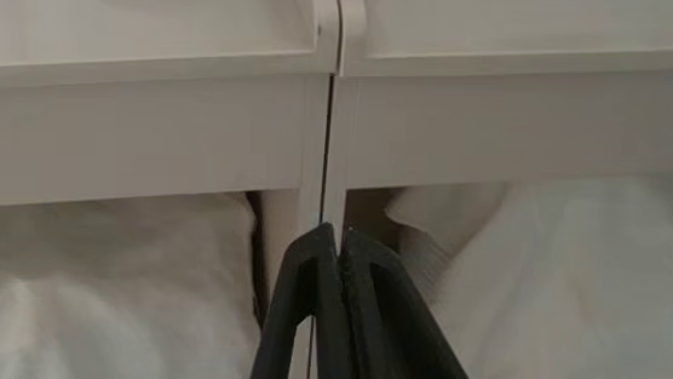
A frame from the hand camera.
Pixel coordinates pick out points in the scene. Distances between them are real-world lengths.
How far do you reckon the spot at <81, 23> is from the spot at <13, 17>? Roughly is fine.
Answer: 5cm.
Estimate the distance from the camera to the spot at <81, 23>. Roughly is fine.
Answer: 50cm.
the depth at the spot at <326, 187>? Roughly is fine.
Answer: 56cm.
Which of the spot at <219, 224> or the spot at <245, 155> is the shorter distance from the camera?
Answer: The spot at <245, 155>.
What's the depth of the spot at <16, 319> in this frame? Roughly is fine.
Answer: 69cm.
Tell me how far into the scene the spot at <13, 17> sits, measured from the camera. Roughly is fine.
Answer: 51cm.
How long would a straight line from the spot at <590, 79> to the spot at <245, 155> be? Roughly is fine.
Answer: 23cm.
